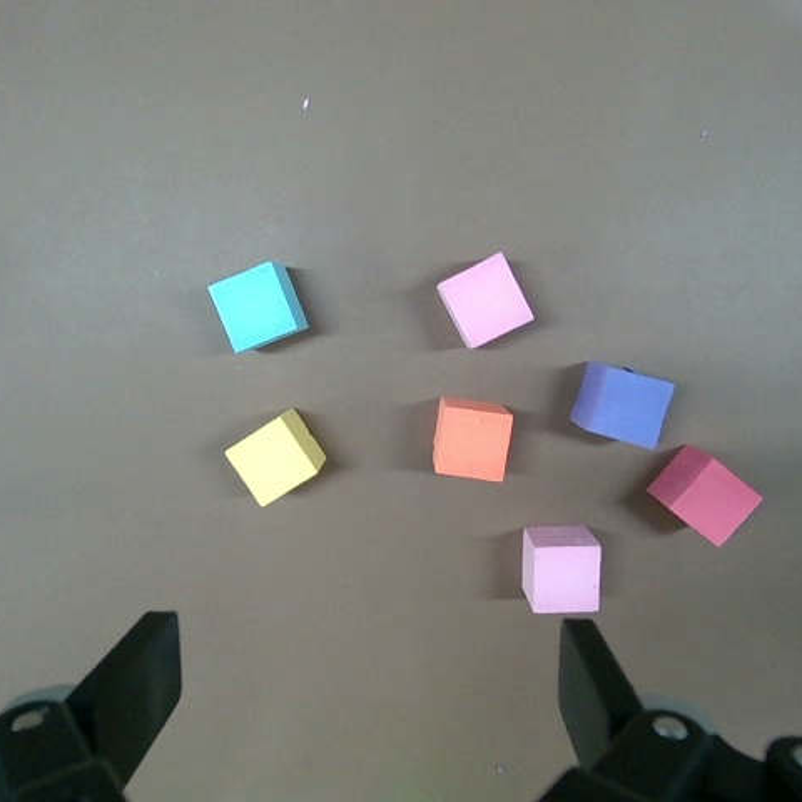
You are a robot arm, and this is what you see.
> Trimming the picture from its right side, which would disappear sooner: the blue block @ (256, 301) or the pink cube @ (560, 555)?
the pink cube
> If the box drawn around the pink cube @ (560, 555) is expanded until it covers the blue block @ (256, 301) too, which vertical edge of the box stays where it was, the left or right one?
right
